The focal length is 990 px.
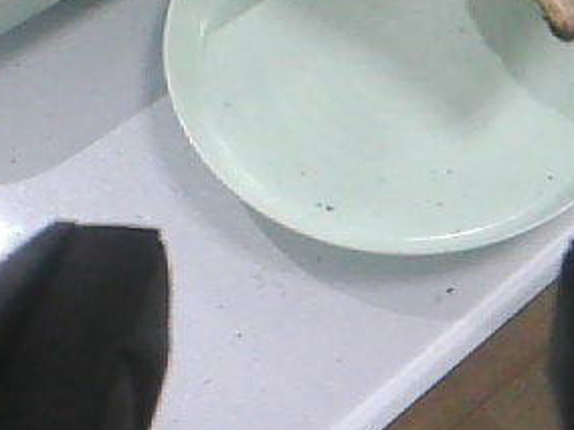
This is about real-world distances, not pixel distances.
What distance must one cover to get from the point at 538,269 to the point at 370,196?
0.063 metres

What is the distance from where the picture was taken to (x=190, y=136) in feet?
1.142

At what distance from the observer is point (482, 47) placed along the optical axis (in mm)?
369

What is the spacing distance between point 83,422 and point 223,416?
0.831 ft

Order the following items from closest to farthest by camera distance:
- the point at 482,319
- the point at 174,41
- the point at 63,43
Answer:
the point at 482,319 → the point at 174,41 → the point at 63,43

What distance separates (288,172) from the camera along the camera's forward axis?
358mm

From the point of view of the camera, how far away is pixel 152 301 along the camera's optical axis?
105 mm

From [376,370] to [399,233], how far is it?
0.151 ft

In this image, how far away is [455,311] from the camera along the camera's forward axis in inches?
13.25

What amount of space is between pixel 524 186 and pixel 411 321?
0.203ft

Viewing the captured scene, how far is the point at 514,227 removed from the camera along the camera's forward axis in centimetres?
33.3

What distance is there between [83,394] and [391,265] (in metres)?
0.262

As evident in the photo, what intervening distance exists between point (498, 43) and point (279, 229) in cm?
10.9

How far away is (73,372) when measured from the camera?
90mm

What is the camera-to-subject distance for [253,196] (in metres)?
0.346

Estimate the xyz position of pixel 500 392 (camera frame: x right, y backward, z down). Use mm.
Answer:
(229, -1087, 189)

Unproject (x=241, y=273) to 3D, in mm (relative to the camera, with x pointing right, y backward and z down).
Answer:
(-15, -351, 20)

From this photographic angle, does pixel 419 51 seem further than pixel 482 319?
Yes

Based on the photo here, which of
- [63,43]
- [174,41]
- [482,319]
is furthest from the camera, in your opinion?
[63,43]

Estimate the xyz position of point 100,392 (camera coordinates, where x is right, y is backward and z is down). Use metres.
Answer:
(-0.016, -0.088, 0.015)

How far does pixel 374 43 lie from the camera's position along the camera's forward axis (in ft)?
1.232

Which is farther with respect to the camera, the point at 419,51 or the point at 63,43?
the point at 63,43

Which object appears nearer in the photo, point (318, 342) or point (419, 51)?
point (318, 342)
